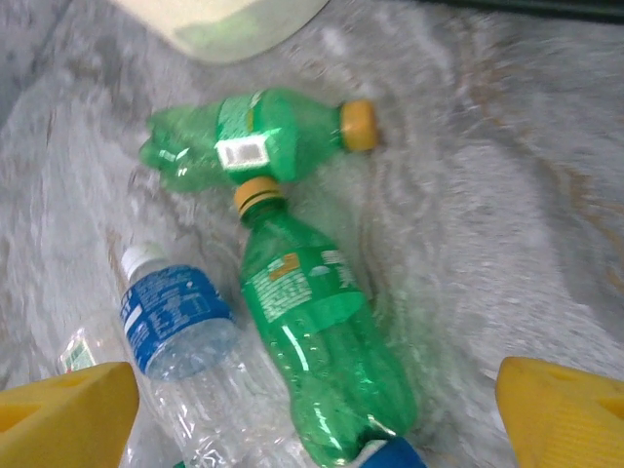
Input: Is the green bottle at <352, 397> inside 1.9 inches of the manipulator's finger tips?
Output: no
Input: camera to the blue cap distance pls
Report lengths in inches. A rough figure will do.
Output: 7 inches
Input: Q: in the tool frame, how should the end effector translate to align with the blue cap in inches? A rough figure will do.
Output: right: 1 inch, then down: 3 inches
